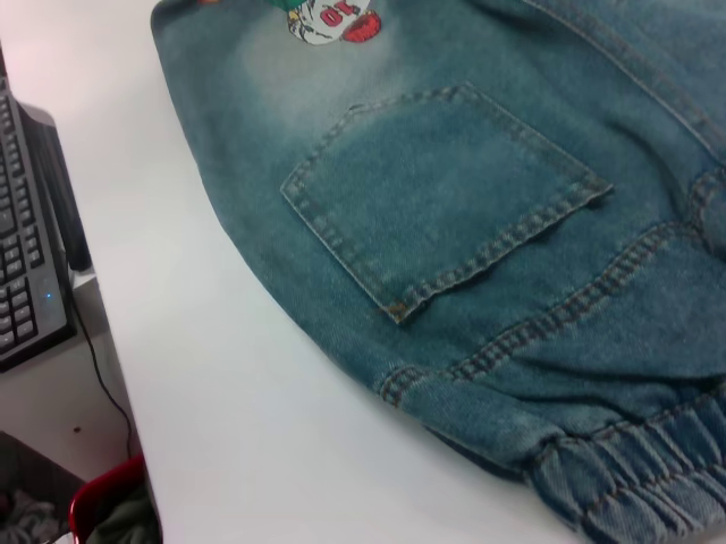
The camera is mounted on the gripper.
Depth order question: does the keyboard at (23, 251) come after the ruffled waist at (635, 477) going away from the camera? yep
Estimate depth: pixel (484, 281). 12.0 inches
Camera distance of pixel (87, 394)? 28.7 inches
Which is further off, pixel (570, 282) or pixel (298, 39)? pixel (298, 39)
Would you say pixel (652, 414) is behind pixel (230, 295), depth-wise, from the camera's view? nope
